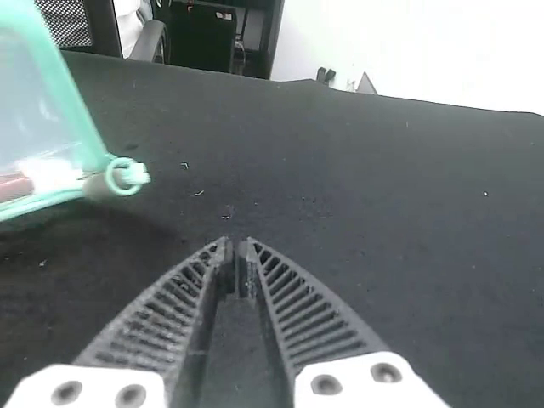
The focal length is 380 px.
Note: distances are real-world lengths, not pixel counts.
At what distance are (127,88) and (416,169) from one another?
295mm

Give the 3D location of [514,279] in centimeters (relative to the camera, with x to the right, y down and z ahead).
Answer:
(17.5, 5.7, 27.4)

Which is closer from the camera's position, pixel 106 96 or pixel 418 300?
pixel 418 300

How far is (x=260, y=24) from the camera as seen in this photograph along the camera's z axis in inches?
62.98

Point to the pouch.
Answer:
(42, 127)

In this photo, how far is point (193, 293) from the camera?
10.9 centimetres

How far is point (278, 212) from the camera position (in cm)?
29.2

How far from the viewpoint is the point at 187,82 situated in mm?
415

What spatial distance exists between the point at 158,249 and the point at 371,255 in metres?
0.147

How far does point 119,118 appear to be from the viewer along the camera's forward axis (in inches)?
13.95

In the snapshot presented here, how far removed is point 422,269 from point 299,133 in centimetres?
17.2

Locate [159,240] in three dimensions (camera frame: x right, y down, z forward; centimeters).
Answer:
(-7.3, 2.8, 26.0)

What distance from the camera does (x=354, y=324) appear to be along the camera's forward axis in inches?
3.73

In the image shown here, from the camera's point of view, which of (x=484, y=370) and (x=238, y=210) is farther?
(x=238, y=210)

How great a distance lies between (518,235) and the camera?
0.308 meters

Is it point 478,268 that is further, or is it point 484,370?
point 478,268

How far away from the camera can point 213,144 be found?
344 millimetres

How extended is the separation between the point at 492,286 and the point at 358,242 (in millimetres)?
94
